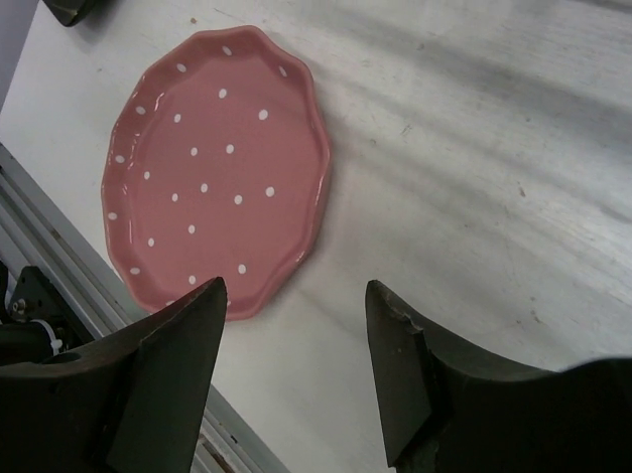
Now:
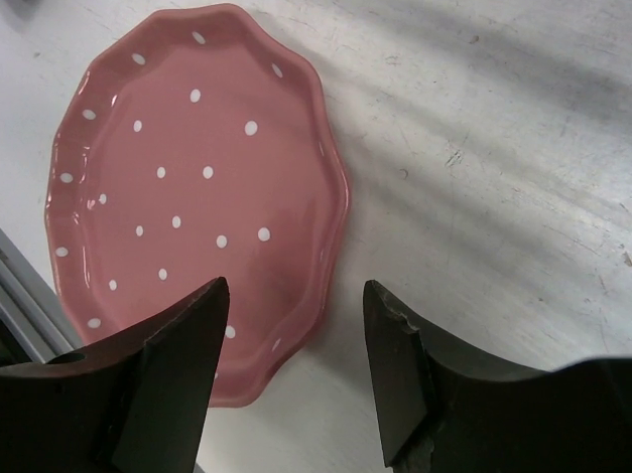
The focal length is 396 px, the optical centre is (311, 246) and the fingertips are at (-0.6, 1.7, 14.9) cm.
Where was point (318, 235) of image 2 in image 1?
[309, 189]
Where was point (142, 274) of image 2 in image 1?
[175, 231]
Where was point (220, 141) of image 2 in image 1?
[239, 125]
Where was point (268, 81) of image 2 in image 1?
[276, 80]
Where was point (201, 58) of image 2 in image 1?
[228, 66]
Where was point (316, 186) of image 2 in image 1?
[308, 154]
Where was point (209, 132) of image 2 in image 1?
[231, 119]
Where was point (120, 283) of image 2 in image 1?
[157, 240]
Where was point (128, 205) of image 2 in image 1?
[167, 178]
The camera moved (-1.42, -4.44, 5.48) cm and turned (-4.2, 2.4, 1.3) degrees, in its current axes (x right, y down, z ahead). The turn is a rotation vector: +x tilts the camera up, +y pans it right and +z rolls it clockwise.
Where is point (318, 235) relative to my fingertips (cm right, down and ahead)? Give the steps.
In image 1: (309, 189)
Lens distortion: small
Corrected for the turn = (309, 189) rotated by (4.2, -2.4, -1.3) degrees = (291, 159)
Disparity in y = 159 - 235 = -76 px
Pixels from centre = 159 - 246 = -87 px
Depth = (focal length * move down - pixels from centre * move ahead) / disparity = (396 * (-4.44) - (-87) * 5.48) / (-76) = (-1758.24 - (-476.76)) / (-76) = -1281.48 / (-76) = 16.9 cm
Right of the camera = (x - centre x) * depth / focal length = (318 - 311) * 16.9 / 396 = 0.3 cm
Down from the camera = (y - centre y) * depth / focal length = (235 - 246) * 16.9 / 396 = -0.5 cm
Offset = (right, down, depth) - fingertips = (0.3, -0.5, 16.9) - (-0.6, 1.7, 14.9) = (0.9, -2.2, 2.0) cm
Would closing now pinch that exact spot? no
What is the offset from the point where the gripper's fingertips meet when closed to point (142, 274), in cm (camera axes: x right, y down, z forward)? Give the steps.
In image 1: (175, 231)
Lens distortion: small
Corrected for the turn = (175, 231) rotated by (4.2, -2.4, -1.3) degrees = (155, 205)
Disparity in y = 205 - 274 = -69 px
Pixels from centre = 205 - 246 = -41 px
Depth = (focal length * move down - pixels from centre * move ahead) / disparity = (396 * (-4.44) - (-41) * 5.48) / (-69) = (-1758.24 - (-224.68)) / (-69) = -1533.56 / (-69) = 22.2 cm
Right of the camera = (x - centre x) * depth / focal length = (142 - 311) * 22.2 / 396 = -9.5 cm
Down from the camera = (y - centre y) * depth / focal length = (274 - 246) * 22.2 / 396 = 1.6 cm
Offset = (right, down, depth) - fingertips = (-9.5, 1.6, 22.2) - (-0.6, 1.7, 14.9) = (-8.9, -0.1, 7.3) cm
Would closing now pinch that exact spot? no
